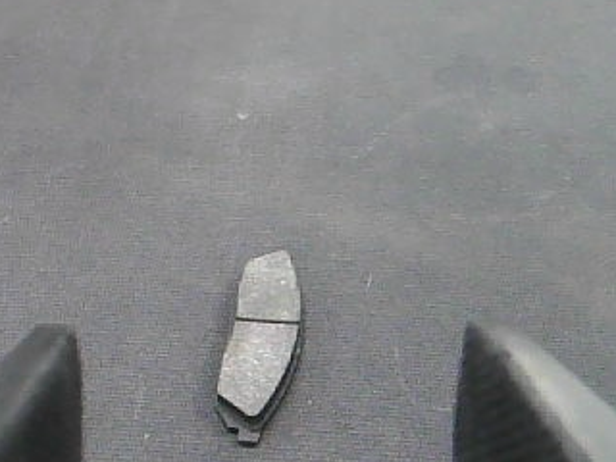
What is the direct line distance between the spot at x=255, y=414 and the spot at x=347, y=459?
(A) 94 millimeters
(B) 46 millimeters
B
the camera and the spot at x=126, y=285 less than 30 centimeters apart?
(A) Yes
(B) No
B
